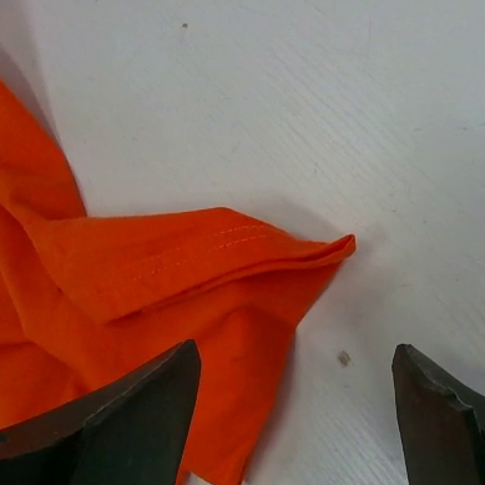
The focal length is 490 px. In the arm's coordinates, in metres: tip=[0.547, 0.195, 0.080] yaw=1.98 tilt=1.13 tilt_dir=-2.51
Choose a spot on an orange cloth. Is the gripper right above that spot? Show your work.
Orange cloth: pixel (45, 301)
Going straight down, the gripper lands at: (359, 364)
Offset right in the picture ~ -0.177 m
Offset up in the picture ~ 0.035 m
Picture right, in the arm's axes = (cos(yaw), sin(yaw)) = (cos(1.98), sin(1.98)) = (-0.398, 0.917)
Picture up, in the arm's axes = (-sin(yaw), cos(yaw)) = (-0.917, -0.398)
Move = offset right * picture right + offset up * picture up = -0.177 * (-0.398, 0.917) + 0.035 * (-0.917, -0.398) = (0.038, -0.176) m
Goal = tip + move = (0.547, 0.195) + (0.038, -0.176) = (0.585, 0.019) m
Length of the move = sqrt(0.038**2 + (-0.176)**2) = 0.180 m
Lined up (within 0.02 m)? 0.180 >= 0.02, so no
